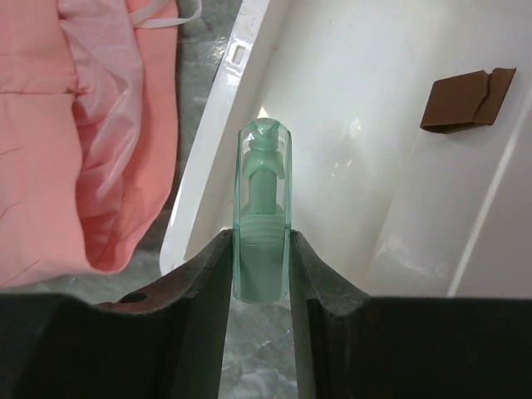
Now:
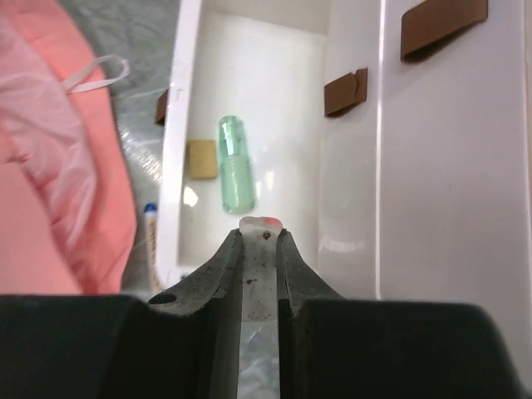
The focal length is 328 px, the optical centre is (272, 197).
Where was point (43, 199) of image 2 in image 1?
[82, 141]
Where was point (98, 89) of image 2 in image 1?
[167, 28]
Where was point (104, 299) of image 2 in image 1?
on the gripper
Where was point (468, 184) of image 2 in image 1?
out of view
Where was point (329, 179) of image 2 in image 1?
[401, 213]
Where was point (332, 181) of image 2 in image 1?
[403, 219]
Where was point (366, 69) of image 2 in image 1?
[512, 70]
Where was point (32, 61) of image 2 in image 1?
out of view
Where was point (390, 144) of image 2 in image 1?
[505, 216]
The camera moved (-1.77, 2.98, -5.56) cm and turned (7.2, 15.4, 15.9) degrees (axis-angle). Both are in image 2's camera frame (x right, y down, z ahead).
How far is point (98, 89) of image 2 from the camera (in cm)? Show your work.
Same point in image 1: (167, 28)
Lens distortion: small
Corrected for the turn = (167, 28) rotated by (-7.2, -15.4, -15.9) degrees = (24, 106)
Parallax in x = 24 - 98 = -74 px
Pixels from centre = 24 - 272 = -248 px
Depth = (focal length × move right - pixels from centre × move ahead) / parallax = (328 × (-1.77) - (-248) × (-5.56)) / (-74) = (-580.56 - 1378.88) / (-74) = -1959.44 / (-74) = 26.5 cm
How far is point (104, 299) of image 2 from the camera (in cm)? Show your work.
Same point in image 1: it moves with the camera, so can't triangulate
Estimated depth ≈ 3.4 cm
